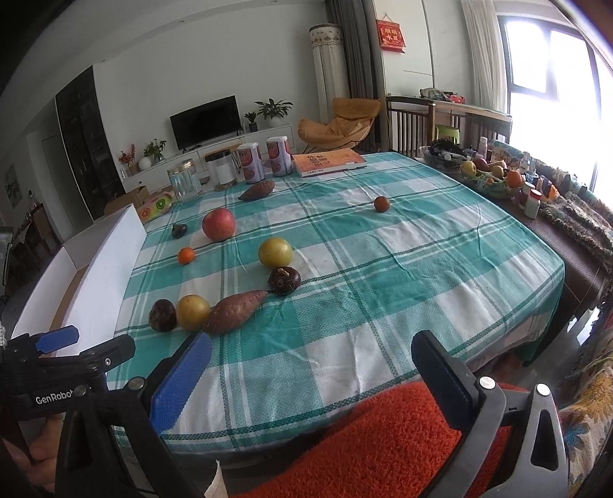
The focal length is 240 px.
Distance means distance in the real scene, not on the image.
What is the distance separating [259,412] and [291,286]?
16.4 centimetres

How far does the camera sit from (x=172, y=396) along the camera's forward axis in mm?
66

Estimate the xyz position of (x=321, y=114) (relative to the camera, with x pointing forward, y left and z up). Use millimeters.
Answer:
(2635, -183, 1693)

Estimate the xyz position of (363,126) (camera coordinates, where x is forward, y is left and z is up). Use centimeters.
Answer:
(181.3, -48.1, 105.9)

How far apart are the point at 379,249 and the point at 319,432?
10.82 inches

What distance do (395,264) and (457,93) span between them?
3045mm

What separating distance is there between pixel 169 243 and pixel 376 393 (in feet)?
1.668

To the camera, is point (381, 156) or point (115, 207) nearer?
point (381, 156)

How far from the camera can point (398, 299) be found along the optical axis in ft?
0.910

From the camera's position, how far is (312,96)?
2647mm

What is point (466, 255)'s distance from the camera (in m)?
0.318

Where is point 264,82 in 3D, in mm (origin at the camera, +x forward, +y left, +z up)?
(2419, 535, 2120)

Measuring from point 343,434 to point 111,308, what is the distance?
40.6 centimetres

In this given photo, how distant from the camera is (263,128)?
272.1 cm

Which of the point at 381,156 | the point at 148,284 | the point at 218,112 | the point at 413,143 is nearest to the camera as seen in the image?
the point at 148,284

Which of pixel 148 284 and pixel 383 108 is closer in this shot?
pixel 148 284

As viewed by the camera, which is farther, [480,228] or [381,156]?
[381,156]

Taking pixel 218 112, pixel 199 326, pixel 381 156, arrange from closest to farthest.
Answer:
1. pixel 199 326
2. pixel 381 156
3. pixel 218 112

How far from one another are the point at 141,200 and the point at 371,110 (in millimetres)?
2821

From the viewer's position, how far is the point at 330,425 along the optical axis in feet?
0.591

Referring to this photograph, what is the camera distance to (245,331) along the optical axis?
0.886 ft

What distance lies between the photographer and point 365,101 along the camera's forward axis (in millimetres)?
2059

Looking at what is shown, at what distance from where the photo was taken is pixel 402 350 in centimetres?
22.1
